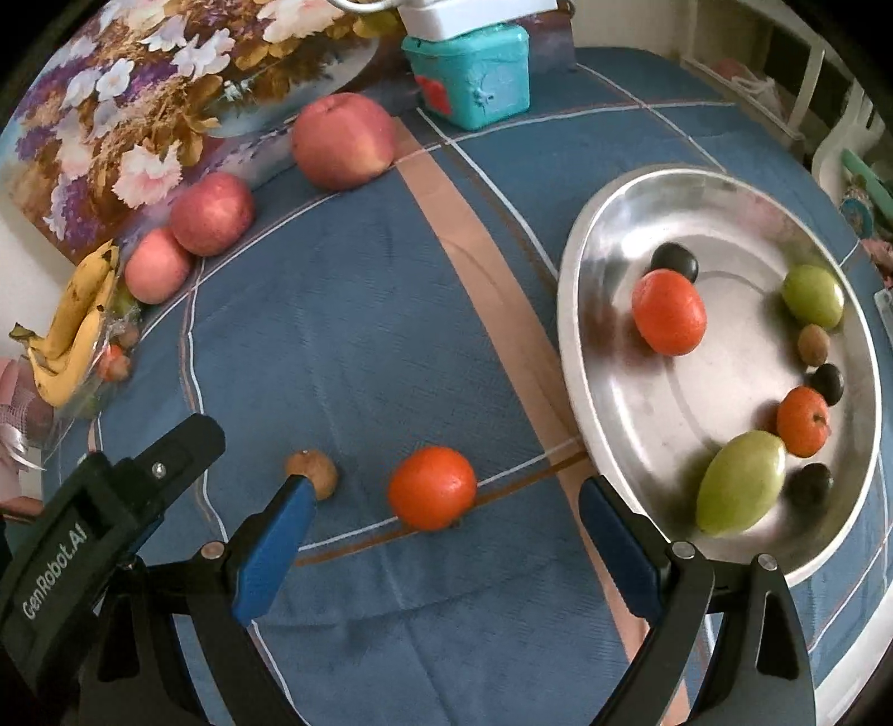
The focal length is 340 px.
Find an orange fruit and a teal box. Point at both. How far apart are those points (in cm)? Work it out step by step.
Orange fruit: pixel (432, 487), depth ≈ 12.4 cm
Teal box: pixel (454, 89), depth ≈ 18.2 cm
Gap in the image plane ≈ 25.4 cm
Depth gap = 18.2 − 12.4 = 5.8 cm
Straight-line distance = √(gap in the image plane² + depth gap²) = √(25.4² + 5.8²) = 26.1 cm
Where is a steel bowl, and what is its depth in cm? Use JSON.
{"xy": [656, 417], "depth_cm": 14.0}
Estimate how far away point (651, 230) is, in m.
0.156
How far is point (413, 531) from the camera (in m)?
0.148
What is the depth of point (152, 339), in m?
0.231
